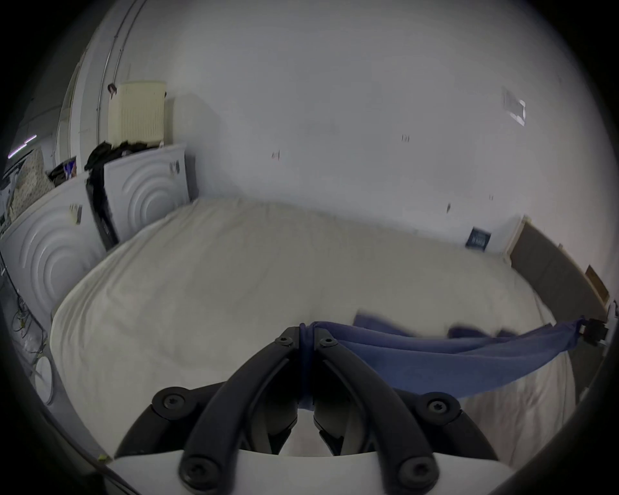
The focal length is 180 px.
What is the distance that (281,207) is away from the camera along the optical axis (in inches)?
35.24

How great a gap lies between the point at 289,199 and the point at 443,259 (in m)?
0.855

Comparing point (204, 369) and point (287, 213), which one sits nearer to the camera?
point (204, 369)

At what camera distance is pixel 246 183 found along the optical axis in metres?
1.041

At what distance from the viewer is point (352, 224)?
0.819 meters

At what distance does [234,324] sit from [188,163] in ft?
4.236

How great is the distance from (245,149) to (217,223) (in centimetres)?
53.5

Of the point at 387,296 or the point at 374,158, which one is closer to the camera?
the point at 387,296

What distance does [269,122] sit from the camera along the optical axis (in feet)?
2.708

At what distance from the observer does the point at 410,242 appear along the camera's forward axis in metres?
0.744

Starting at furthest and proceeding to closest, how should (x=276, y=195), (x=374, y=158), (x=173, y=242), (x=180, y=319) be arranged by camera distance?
(x=276, y=195)
(x=374, y=158)
(x=173, y=242)
(x=180, y=319)

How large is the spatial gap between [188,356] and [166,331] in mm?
83

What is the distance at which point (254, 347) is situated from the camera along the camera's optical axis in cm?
30.3

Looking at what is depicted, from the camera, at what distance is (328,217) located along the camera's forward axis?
33.60 inches

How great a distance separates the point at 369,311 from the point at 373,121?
839 mm

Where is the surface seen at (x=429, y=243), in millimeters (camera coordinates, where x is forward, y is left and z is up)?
(758, -572, 22)

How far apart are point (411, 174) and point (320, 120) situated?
0.533m

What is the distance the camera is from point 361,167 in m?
0.848

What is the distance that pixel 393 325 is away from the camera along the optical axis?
1.224 feet

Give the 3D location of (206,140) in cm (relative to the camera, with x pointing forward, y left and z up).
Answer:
(94.5, 67.8, 70.6)

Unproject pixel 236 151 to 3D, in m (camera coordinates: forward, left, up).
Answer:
(0.949, 0.442, 0.585)

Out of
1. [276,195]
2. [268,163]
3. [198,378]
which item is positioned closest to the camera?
[198,378]

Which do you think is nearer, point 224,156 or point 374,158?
point 374,158
